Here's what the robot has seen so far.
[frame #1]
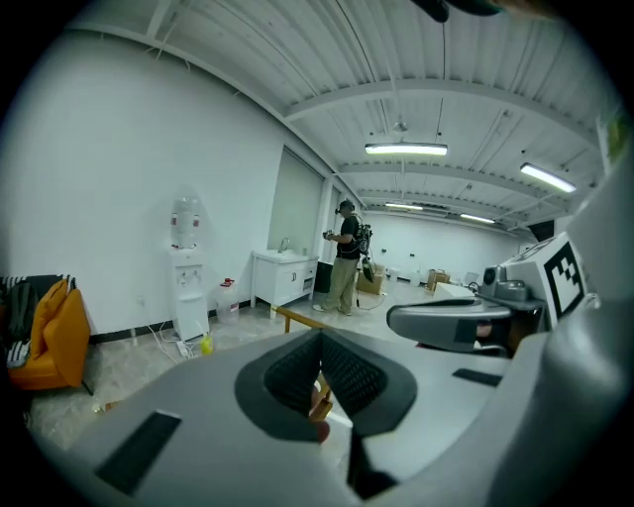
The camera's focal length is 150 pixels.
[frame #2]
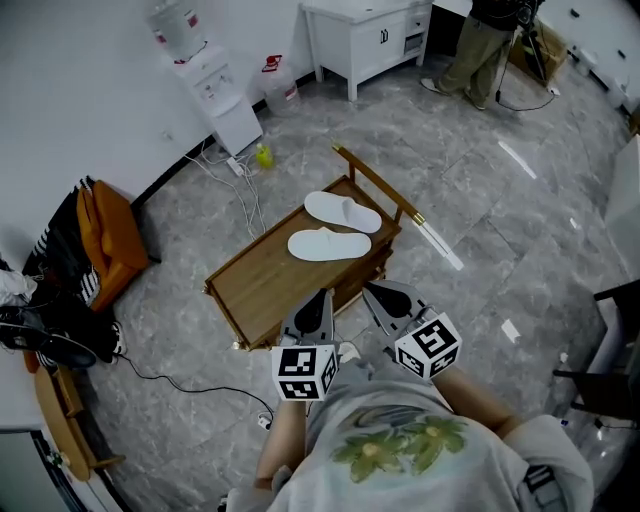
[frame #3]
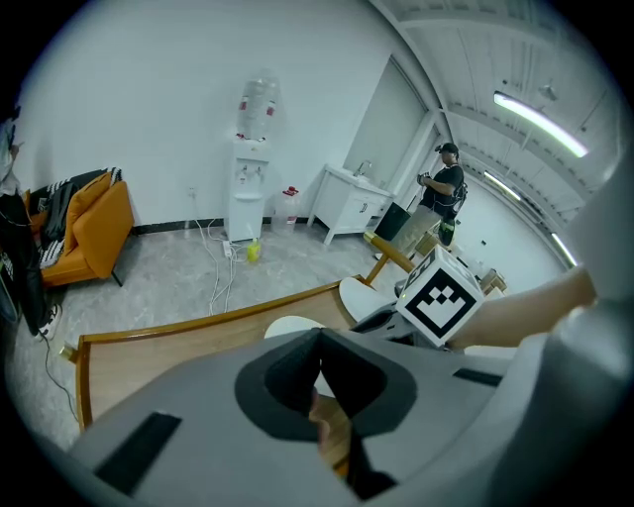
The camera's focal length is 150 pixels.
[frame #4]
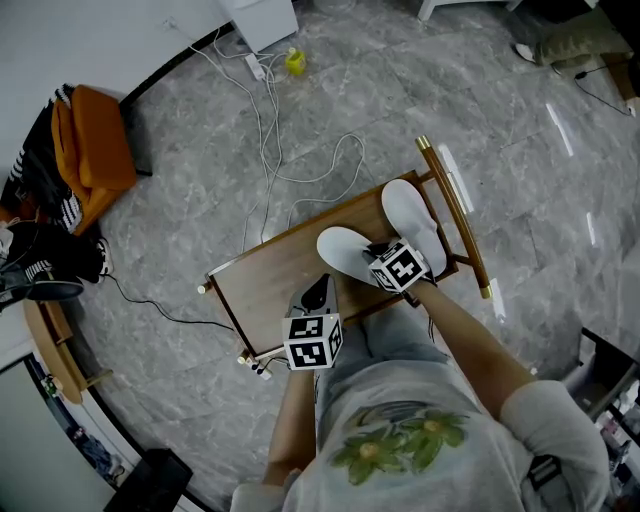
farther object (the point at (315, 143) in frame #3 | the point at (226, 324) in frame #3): point at (315, 143) in frame #3
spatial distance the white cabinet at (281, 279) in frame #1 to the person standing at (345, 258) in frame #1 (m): 0.90
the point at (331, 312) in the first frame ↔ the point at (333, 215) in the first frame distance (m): 2.70
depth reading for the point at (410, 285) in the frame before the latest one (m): 0.14
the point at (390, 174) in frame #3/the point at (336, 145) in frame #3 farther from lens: point at (390, 174) in frame #3
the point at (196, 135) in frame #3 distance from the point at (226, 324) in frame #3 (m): 1.34
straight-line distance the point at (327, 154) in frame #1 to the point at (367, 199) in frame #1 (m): 2.63
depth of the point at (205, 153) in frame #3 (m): 0.88
